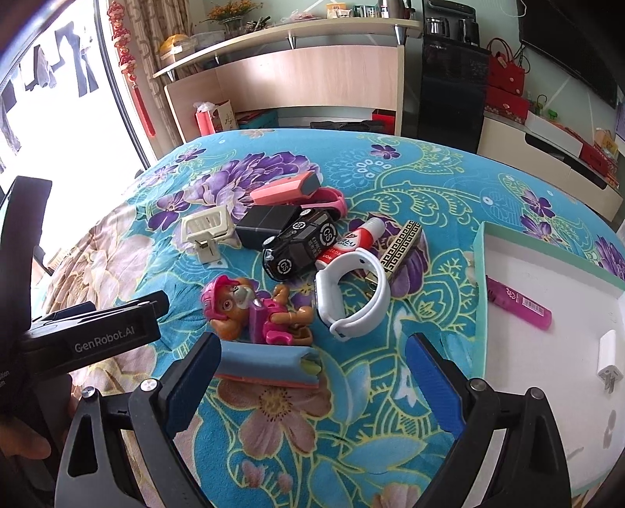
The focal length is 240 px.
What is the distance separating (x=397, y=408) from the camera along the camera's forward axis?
122 mm

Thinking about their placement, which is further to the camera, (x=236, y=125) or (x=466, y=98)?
(x=236, y=125)

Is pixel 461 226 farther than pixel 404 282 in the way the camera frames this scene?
Yes

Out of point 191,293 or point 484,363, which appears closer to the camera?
point 484,363

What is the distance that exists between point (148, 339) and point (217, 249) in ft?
0.41

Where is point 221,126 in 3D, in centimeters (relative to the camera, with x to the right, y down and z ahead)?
(-51.8, -81.8, 113.6)

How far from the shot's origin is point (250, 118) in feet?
4.23

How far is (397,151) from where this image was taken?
30.0cm

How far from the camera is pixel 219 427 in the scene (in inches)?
4.81

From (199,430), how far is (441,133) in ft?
4.38

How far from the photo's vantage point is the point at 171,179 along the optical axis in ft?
1.12

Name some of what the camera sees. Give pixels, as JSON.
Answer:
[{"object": "white charger plug", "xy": [607, 359]}, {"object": "pink lighter", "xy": [519, 302]}]

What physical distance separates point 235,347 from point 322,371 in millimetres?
60

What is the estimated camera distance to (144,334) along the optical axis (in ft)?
0.32

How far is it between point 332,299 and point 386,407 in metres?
0.08

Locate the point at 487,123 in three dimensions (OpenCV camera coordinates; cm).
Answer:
(86.3, -71.2, 77.3)

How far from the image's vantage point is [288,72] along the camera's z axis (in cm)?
106.2

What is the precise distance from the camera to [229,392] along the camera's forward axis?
138 millimetres
